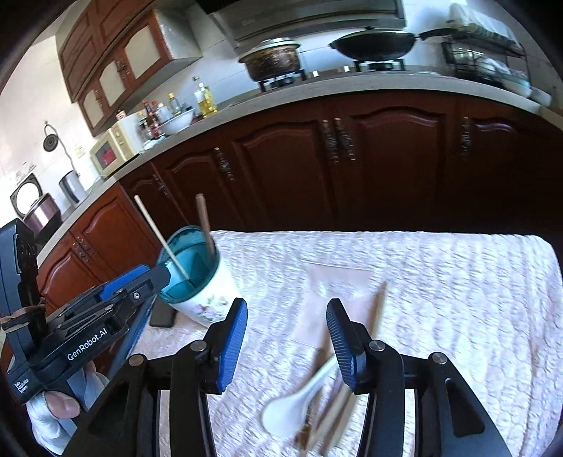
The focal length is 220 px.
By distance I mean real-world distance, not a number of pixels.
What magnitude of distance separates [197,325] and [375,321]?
0.996 ft

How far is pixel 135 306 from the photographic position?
5.25 inches

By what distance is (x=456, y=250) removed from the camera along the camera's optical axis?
25.1 cm

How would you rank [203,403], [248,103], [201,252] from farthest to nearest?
[248,103] → [201,252] → [203,403]

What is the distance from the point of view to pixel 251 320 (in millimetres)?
342

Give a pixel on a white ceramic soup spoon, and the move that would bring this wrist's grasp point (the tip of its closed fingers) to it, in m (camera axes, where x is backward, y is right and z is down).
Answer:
(295,404), offset (-0.097, 0.014, 0.161)

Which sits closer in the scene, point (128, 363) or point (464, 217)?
point (128, 363)

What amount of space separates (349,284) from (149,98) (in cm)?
175.5

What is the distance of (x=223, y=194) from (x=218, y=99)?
72.1 cm

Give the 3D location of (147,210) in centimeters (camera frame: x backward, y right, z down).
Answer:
(-108.5, -80.2, -23.4)

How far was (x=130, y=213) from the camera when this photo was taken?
1059 mm

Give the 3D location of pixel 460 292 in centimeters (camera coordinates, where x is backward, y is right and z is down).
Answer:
(-23.5, 25.9, 6.2)

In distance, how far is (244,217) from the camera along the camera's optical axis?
3.087 ft

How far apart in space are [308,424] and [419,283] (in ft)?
0.81

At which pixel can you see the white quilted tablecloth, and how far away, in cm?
[440,281], 25.6 cm

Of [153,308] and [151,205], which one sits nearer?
[153,308]

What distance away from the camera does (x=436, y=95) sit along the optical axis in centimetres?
37.3

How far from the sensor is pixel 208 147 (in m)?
0.71

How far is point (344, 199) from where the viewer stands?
0.74 metres

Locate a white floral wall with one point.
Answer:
[197, 281]
